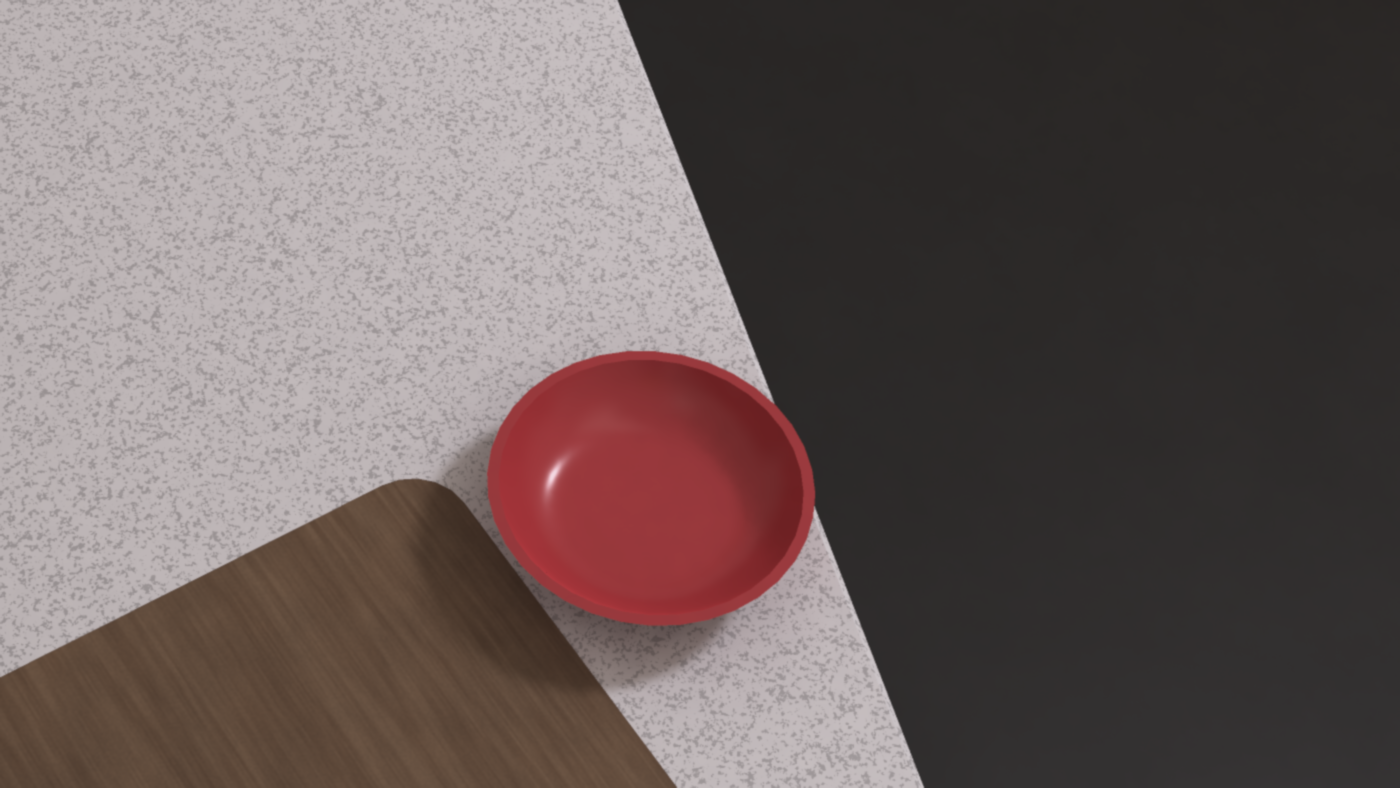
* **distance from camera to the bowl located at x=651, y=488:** 66.2 centimeters
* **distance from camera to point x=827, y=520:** 145.8 centimeters
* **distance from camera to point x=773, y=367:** 151.8 centimeters
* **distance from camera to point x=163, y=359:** 67.4 centimeters
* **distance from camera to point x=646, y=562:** 64.9 centimeters
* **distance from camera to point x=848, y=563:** 144.2 centimeters
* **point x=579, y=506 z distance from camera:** 65.6 centimeters
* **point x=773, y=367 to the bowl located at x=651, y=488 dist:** 85.9 centimeters
